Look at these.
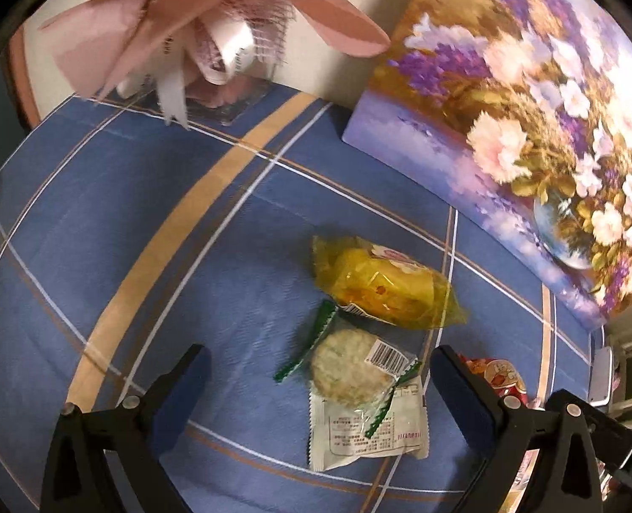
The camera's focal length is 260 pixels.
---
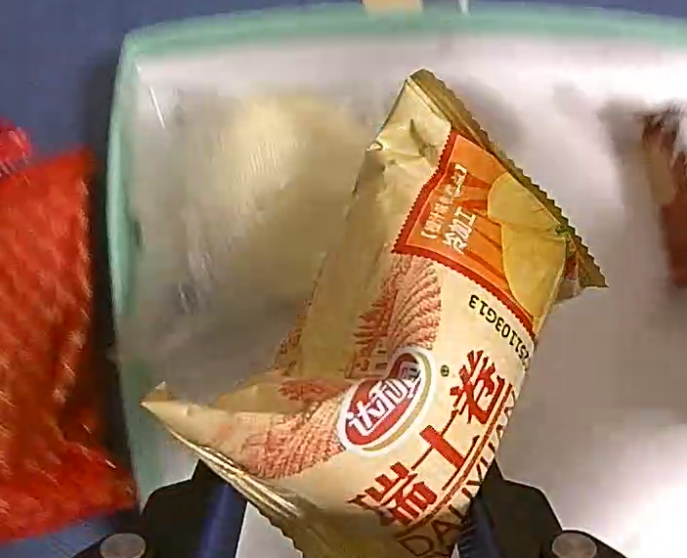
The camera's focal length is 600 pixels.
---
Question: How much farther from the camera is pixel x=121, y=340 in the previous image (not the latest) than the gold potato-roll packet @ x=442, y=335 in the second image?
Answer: 42 mm

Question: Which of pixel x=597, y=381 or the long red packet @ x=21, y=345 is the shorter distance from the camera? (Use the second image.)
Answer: the long red packet @ x=21, y=345

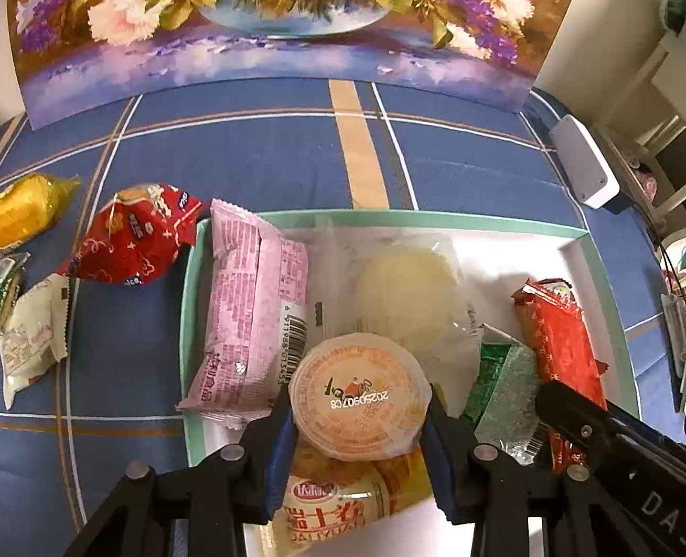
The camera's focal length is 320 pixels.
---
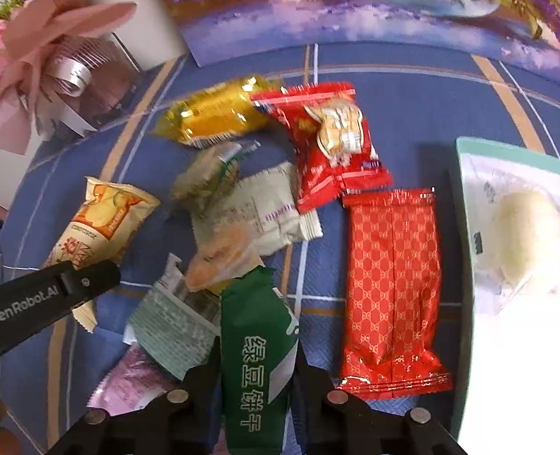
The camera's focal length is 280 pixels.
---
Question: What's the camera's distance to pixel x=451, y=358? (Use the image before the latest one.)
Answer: 152 mm

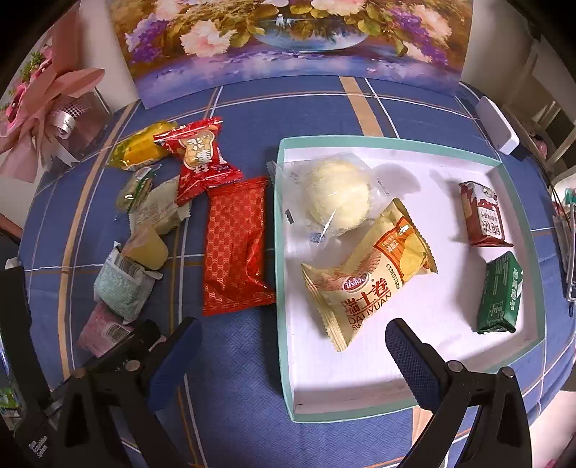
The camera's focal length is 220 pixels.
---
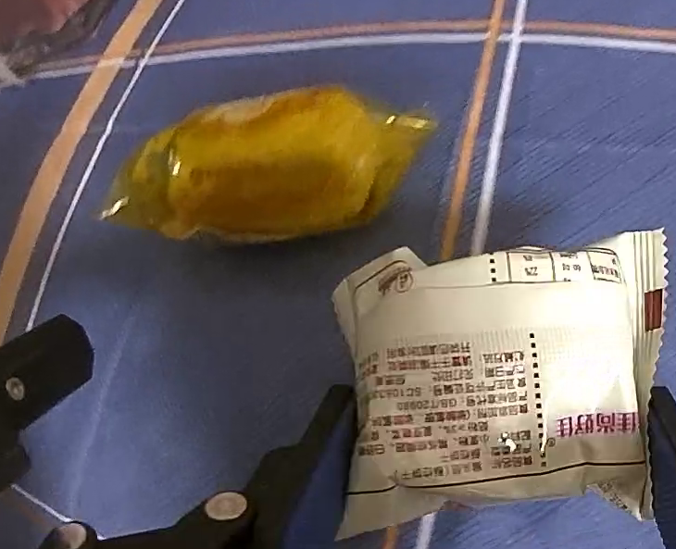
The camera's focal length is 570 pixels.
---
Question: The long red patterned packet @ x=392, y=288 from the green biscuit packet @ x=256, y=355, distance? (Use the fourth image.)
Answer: 82 mm

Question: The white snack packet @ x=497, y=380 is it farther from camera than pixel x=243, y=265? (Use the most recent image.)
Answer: no

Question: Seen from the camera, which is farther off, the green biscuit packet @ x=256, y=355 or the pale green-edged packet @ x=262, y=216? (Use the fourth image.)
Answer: the pale green-edged packet

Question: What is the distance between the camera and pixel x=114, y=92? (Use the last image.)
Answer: 287 mm

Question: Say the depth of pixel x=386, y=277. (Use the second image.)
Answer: 98 mm

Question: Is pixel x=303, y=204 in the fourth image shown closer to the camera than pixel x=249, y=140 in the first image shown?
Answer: yes

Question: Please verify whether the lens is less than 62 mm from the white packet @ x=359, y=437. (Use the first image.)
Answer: no

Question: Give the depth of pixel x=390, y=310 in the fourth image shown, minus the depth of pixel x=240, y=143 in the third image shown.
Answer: -94 mm

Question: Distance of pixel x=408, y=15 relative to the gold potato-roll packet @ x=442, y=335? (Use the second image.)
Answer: 169 mm

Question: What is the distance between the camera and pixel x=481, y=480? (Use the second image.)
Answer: 93 mm

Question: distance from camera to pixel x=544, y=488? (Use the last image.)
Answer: 96 mm

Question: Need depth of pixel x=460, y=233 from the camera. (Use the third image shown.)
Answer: 200 mm

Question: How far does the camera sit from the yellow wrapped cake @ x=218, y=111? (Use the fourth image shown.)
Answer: 192 mm

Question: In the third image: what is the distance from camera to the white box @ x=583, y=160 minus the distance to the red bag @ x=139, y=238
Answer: 127 mm

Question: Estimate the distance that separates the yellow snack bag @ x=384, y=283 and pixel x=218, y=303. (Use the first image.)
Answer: 110 mm

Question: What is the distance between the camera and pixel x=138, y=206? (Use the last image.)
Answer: 180 mm

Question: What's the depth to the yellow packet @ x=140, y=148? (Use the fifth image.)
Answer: 191 mm

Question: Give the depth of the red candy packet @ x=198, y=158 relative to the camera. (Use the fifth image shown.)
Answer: 167 mm

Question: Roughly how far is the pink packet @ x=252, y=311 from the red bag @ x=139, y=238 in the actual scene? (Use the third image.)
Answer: 76 mm

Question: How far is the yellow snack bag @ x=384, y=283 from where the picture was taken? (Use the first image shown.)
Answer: 153 mm

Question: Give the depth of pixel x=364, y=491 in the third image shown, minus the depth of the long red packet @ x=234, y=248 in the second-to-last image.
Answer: -76 mm

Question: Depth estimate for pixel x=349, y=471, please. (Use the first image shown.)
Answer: 133 mm

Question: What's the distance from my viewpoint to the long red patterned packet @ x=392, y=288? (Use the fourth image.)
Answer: 132 mm

